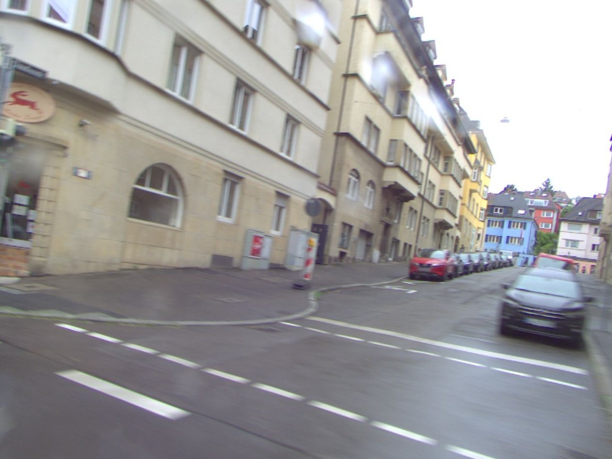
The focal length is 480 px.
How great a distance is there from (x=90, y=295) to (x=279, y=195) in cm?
1210

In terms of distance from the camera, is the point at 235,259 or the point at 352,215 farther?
the point at 352,215

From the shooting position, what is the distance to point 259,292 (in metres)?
13.5

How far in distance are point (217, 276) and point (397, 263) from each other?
23.9 m

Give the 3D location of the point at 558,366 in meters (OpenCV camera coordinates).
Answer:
(4.52, 2.39, 8.94)

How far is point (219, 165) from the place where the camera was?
1659cm

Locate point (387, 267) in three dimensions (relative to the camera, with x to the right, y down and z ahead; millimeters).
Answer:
(5165, 2365, 31217)

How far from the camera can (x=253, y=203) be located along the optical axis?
18623 millimetres

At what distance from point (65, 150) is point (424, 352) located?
29.7ft

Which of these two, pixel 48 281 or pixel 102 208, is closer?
pixel 48 281

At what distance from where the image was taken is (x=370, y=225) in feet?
102

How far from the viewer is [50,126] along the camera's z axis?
1075cm

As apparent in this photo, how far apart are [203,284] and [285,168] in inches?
337

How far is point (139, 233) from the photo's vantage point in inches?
529

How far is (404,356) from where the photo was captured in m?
8.26

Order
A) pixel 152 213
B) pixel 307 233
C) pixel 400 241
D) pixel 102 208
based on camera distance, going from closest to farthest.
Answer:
pixel 102 208, pixel 152 213, pixel 307 233, pixel 400 241

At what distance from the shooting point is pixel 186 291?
38.3 ft

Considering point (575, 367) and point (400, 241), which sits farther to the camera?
point (400, 241)

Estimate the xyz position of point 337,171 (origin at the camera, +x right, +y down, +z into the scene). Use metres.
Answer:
(1.64, -3.00, 26.36)

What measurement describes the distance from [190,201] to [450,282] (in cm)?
1635

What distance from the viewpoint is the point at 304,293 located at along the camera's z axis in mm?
15037

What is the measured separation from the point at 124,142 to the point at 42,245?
3.50m

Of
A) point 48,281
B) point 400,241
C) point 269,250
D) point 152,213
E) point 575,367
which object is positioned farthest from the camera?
point 400,241
